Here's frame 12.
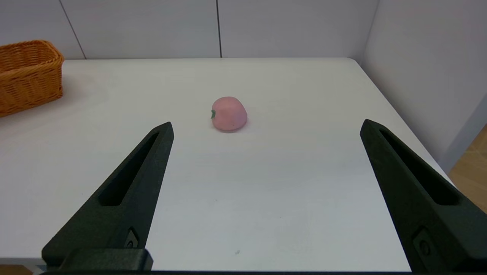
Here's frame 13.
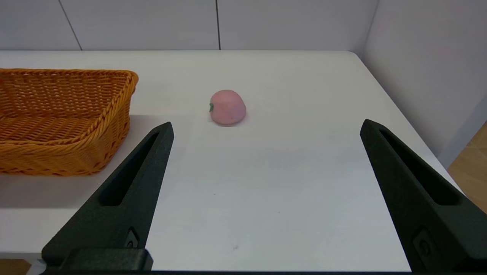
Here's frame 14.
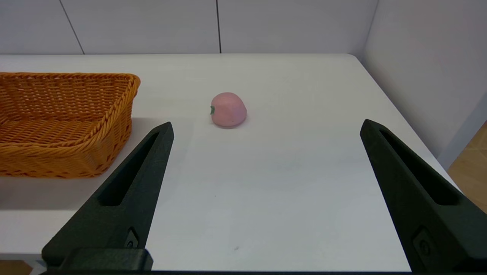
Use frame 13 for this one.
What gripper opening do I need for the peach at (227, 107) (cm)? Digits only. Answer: 6.3
